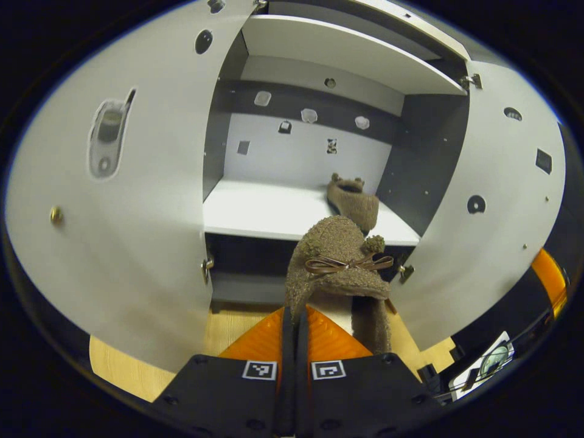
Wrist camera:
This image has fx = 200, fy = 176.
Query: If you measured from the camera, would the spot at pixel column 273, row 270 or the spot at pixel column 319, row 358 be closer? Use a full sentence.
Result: Of the spot at pixel column 273, row 270 and the spot at pixel column 319, row 358, the shallower in depth is the spot at pixel column 319, row 358.
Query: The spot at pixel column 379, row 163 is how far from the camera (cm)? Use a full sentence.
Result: The spot at pixel column 379, row 163 appears at a camera distance of 63.5 cm.
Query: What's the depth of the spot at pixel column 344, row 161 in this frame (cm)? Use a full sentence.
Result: The distance between the lens and the spot at pixel column 344, row 161 is 61.2 cm.
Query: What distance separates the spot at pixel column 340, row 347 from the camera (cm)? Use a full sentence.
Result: The distance from the camera to the spot at pixel column 340, row 347 is 7.5 cm.
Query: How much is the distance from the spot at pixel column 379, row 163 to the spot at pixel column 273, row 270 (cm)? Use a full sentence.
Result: The vector from the spot at pixel column 379, row 163 to the spot at pixel column 273, row 270 has a length of 55.8 cm.
